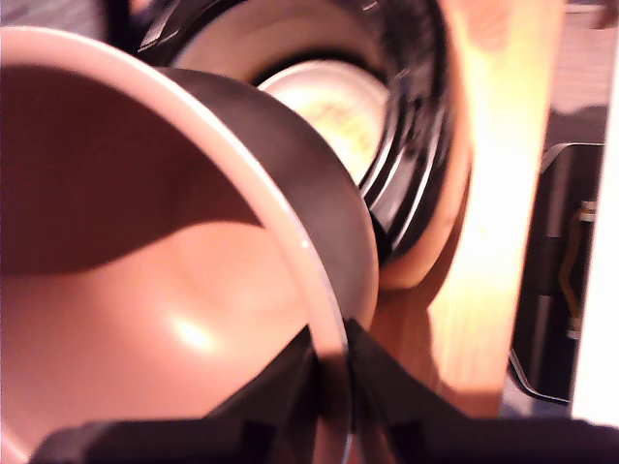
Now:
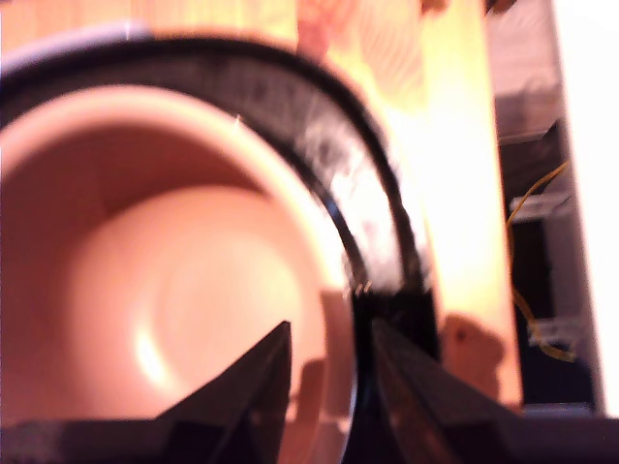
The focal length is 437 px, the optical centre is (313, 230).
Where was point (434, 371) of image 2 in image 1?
on the gripper
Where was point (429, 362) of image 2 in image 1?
on the gripper
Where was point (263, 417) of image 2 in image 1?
on the gripper
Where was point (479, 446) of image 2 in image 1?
on the gripper
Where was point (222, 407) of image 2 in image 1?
on the gripper
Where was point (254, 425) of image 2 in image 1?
on the gripper
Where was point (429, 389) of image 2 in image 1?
on the gripper
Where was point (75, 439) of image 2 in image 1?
on the gripper
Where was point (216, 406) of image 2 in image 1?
on the gripper
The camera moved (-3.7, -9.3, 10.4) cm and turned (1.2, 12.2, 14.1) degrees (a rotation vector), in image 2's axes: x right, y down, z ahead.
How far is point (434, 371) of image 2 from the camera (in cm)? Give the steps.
Match in image 1: it moves with the camera, so can't triangulate
Depth by eye ≈ 9.5 cm
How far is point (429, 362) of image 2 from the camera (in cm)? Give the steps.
Match in image 1: it moves with the camera, so can't triangulate
Depth by eye ≈ 10.0 cm
